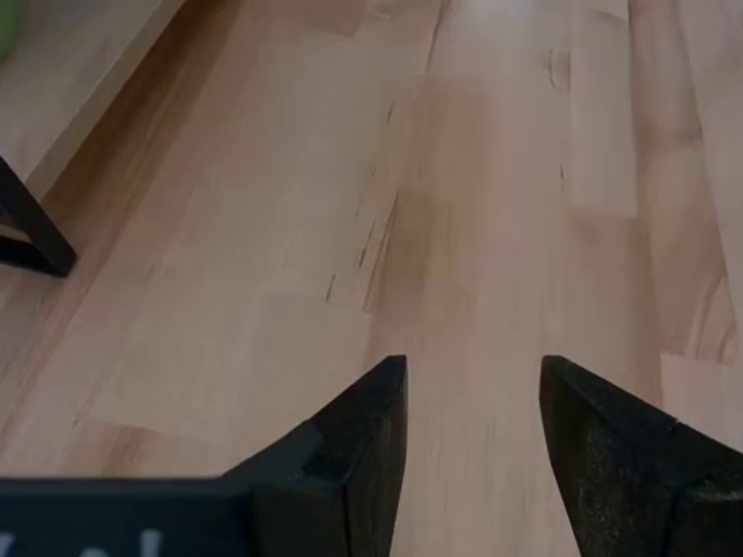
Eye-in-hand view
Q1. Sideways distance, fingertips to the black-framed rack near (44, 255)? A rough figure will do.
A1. Left 16cm

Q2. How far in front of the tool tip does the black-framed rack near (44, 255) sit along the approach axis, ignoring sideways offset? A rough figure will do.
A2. 9cm

